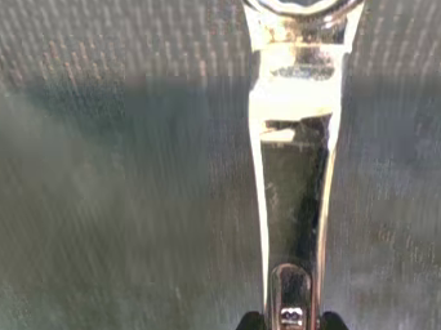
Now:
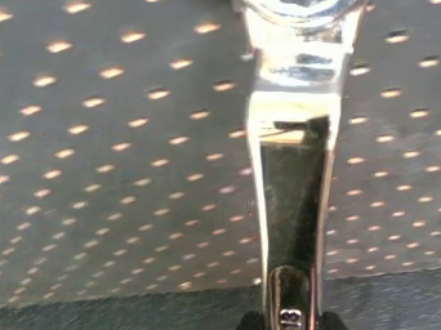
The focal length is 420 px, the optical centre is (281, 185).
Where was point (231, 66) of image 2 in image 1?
out of view
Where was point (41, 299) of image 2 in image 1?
[93, 76]
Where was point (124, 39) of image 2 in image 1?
out of view
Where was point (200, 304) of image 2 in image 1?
[214, 91]
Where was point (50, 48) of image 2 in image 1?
out of view
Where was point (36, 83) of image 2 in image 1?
out of view
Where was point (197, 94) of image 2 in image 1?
out of view
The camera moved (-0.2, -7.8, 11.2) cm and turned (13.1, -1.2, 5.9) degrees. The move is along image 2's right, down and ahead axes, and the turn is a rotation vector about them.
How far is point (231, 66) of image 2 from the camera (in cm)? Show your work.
Same point in image 1: out of view, so can't triangulate
Depth: about 15.2 cm
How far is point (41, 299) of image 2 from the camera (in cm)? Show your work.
Same point in image 1: (93, 76)
Lens distortion: small
With the camera's turn undone = (93, 76) rotated by (-13.1, 1.2, -5.9) degrees = (103, 193)
Parallax in y = 193 - 299 = -106 px
Pixels from centre = 193 - 185 = 8 px
Depth = (focal length * move down - pixels from centre * move ahead) / parallax = (420 * (-7.8) - 8 * 11.2) / (-106) = (-3276 - 89.6) / (-106) = -3365.6 / (-106) = 31.8 cm
